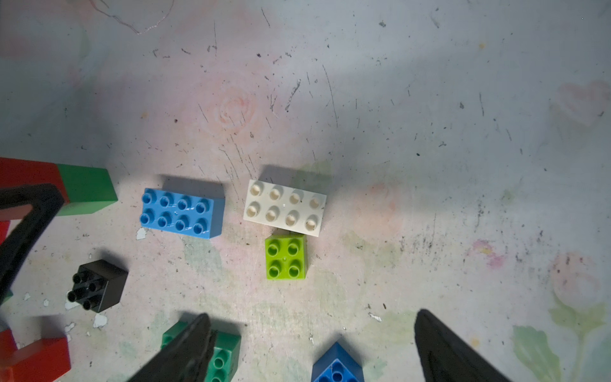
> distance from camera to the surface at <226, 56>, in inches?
~7.8 in
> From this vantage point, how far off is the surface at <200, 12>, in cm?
~20.2 cm
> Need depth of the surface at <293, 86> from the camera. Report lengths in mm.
~192 mm
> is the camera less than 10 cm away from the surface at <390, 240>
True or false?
false
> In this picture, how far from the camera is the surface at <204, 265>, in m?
~0.204 m
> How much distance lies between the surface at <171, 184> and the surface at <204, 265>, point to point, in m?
~0.079 m
